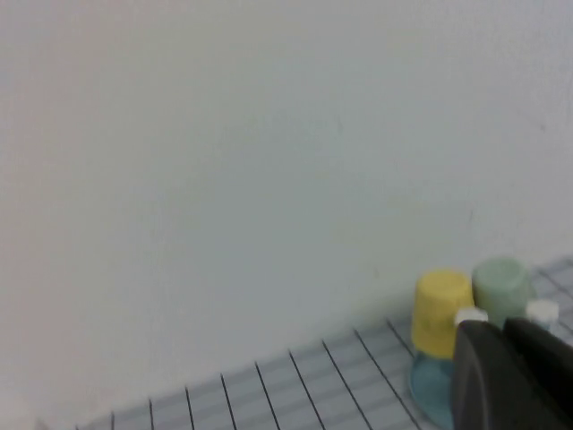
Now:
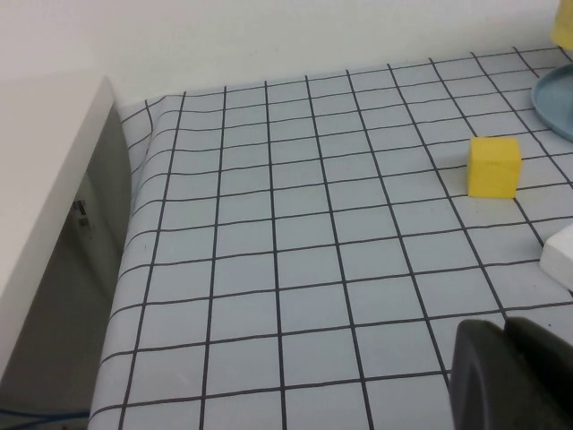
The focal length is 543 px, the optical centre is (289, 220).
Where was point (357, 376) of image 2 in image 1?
out of view
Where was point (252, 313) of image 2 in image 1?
out of view
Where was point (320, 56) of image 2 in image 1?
[230, 356]
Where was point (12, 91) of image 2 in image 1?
out of view
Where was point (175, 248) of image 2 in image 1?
out of view
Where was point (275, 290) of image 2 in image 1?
out of view
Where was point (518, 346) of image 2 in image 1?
on the gripper
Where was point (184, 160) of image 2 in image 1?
out of view
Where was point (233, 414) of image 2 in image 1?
out of view
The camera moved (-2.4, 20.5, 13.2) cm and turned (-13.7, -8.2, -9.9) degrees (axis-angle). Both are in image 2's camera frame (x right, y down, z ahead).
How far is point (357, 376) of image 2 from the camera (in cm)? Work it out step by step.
Same point in image 1: out of view, so can't triangulate
Depth by eye: about 35.3 cm
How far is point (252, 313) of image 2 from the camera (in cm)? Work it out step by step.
Same point in image 1: out of view, so can't triangulate
Depth by eye: about 40.4 cm
